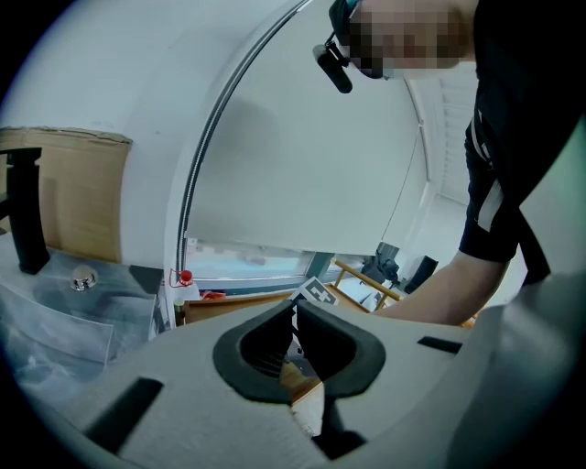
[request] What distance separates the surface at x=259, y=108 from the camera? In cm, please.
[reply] 37.1 centimeters
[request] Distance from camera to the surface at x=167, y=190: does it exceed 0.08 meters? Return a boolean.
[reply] True
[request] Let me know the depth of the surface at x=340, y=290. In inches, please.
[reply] 25.3 inches
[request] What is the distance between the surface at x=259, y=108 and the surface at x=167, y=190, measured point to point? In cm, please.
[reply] 40.3 centimeters
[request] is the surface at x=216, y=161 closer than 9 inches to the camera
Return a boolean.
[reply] False
